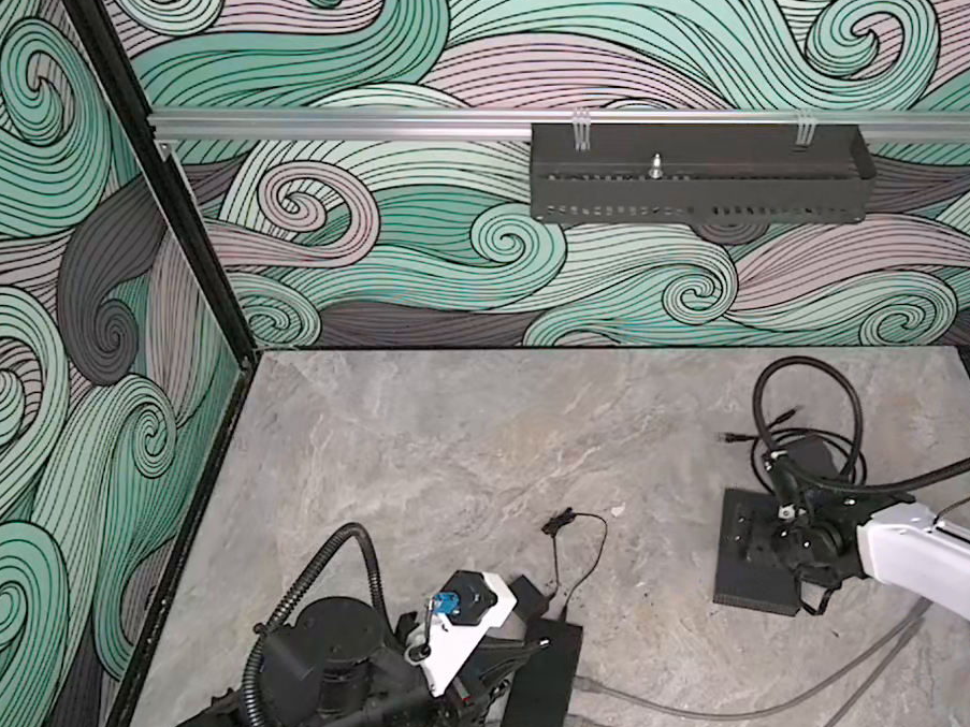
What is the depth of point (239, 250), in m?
1.163
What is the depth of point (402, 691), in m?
0.570
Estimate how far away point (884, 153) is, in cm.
103.7
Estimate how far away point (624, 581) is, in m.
0.986
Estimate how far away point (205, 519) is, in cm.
104.1
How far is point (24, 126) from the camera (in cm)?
79.5
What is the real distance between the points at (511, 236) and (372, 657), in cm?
76.3
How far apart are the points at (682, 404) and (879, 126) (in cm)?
46.0
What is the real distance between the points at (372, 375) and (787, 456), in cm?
70.5
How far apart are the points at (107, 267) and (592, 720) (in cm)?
78.0
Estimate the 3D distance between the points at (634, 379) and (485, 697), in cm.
70.8
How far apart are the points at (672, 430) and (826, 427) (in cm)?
22.9
